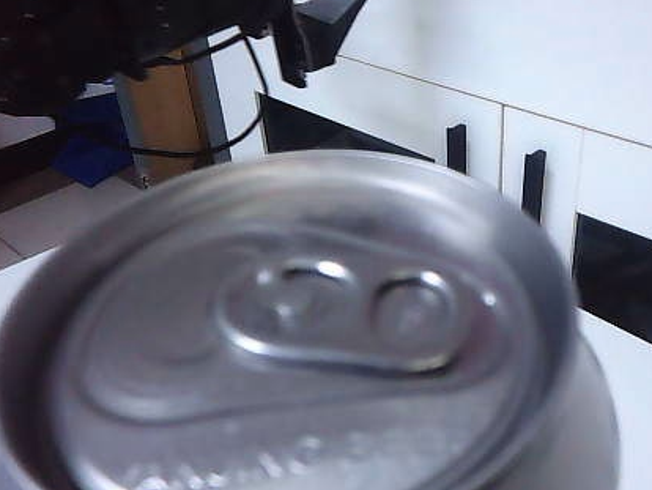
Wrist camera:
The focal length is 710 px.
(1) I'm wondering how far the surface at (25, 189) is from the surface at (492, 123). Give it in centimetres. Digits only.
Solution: 214.6
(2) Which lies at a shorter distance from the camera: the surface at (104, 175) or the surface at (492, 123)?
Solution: surface at (492, 123)
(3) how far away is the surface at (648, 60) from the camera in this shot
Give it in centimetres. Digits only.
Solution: 43.0
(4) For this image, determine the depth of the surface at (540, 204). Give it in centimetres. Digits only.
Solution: 53.9
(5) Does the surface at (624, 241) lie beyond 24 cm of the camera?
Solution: Yes
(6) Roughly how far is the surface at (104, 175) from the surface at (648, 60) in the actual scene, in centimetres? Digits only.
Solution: 221.6
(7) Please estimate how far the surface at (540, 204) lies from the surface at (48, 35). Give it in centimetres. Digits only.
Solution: 35.5
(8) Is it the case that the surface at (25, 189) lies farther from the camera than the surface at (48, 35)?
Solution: Yes
